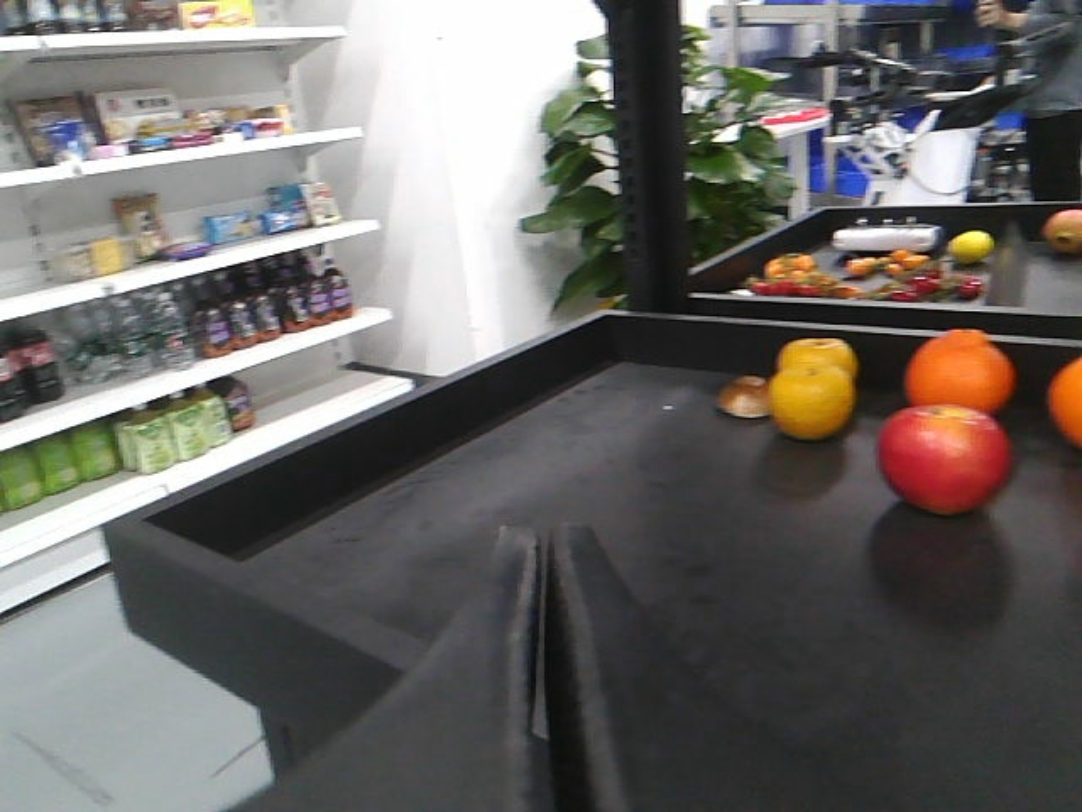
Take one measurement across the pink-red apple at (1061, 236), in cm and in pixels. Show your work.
Physical span ~ 7.1 cm
Endpoints: (1061, 210), (1061, 252)
Span in the image = 252 - 210 = 42 px
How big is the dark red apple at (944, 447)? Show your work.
Physical span ~ 8.9 cm
Endpoints: (944, 405), (944, 515)
Span in the image = 515 - 405 = 110 px
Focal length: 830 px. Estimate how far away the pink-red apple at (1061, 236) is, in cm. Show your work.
Depth = focal length * physical span / span in the image = 830 * 7.1 / 42 = 140.3 cm
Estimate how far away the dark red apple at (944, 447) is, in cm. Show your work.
Depth = focal length * physical span / span in the image = 830 * 8.9 / 110 = 67.2 cm
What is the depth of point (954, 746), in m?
0.466
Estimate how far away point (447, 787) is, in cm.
6.0
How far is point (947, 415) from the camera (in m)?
0.681
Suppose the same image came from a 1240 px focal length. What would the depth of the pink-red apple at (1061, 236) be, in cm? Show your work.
Depth = focal length * physical span / span in the image = 1240 * 7.1 / 42 = 209.6 cm
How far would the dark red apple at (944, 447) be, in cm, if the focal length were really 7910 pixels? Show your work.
Depth = focal length * physical span / span in the image = 7910 * 8.9 / 110 = 640.0 cm
